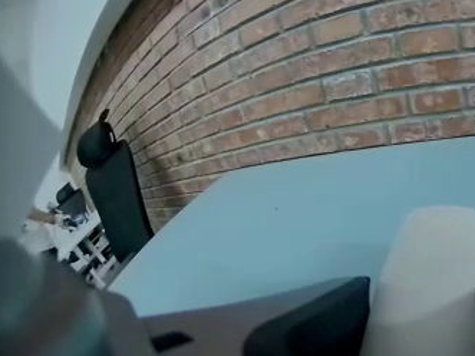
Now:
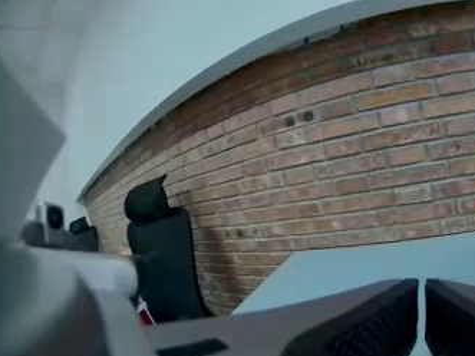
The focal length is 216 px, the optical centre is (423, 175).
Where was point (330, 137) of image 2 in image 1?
[245, 19]
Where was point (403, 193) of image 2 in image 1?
[335, 84]
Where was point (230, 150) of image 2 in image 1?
[157, 64]
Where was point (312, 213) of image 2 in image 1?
[235, 122]
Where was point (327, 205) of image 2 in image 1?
[249, 110]
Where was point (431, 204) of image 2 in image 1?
[373, 99]
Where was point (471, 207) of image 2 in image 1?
[430, 105]
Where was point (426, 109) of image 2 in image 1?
out of view
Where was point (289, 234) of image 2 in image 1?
[219, 152]
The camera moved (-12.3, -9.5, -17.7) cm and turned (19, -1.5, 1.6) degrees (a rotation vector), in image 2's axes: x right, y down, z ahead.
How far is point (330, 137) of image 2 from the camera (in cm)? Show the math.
Same point in image 1: (245, 19)
Lens distortion: too large to triangulate
Depth ≈ 63.2 cm
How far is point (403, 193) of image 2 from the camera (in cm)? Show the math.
Same point in image 1: (335, 84)
Lens distortion: too large to triangulate
Depth ≈ 65.3 cm
